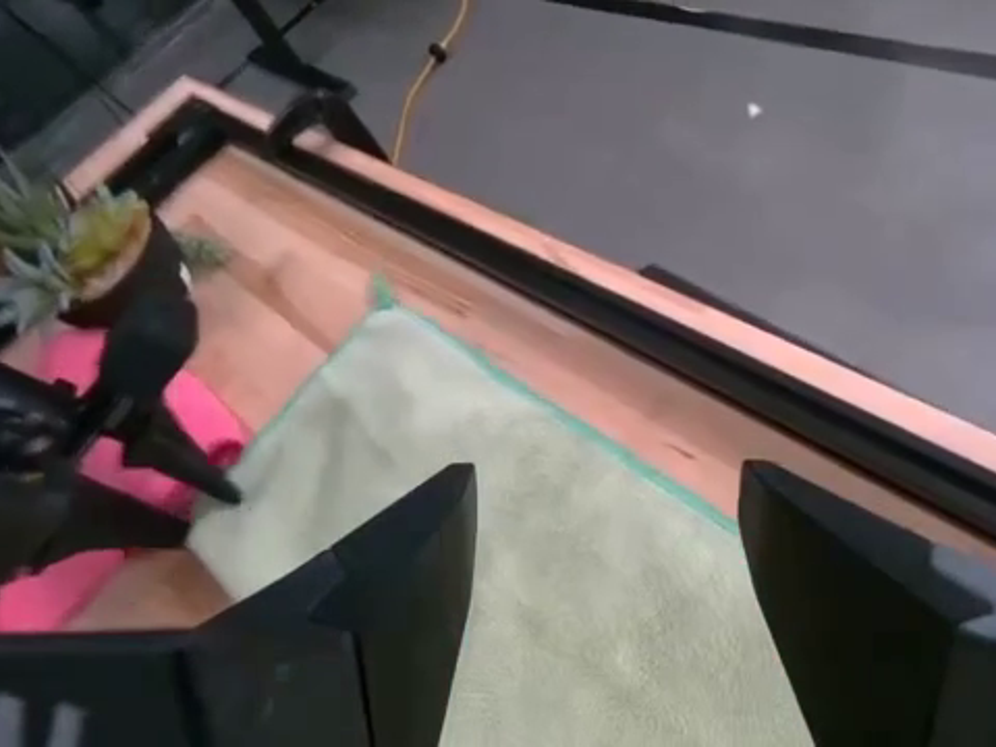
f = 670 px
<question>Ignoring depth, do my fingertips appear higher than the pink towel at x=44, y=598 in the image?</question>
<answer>yes</answer>
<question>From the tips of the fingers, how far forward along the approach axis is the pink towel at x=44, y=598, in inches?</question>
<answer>~8.9 in</answer>
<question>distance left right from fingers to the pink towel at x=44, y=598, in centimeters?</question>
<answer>left 31.1 cm</answer>
